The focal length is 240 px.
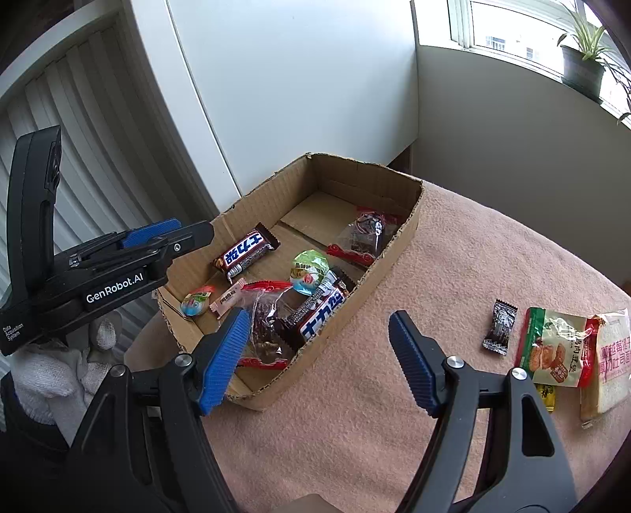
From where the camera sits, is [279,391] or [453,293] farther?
[453,293]

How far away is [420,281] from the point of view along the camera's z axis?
0.738 feet

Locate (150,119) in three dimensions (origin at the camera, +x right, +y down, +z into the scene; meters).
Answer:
(-0.245, -0.190, 0.257)

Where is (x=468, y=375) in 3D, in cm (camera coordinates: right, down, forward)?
(5.0, 4.2, 6.1)

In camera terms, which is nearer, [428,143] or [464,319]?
[464,319]

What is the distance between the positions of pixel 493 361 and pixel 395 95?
589mm

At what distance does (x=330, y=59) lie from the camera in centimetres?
31.0

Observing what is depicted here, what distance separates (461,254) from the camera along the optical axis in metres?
0.23

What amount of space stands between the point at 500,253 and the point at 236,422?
32.2cm

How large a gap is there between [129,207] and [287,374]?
1.166 ft

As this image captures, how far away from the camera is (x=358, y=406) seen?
16.1 cm

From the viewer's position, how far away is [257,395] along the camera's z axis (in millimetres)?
128

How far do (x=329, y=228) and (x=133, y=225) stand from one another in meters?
0.32

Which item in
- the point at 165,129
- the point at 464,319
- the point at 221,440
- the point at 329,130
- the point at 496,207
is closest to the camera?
the point at 221,440

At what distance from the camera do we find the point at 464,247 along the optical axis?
239 millimetres

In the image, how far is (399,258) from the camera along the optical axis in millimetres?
249

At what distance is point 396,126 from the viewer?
0.55 metres
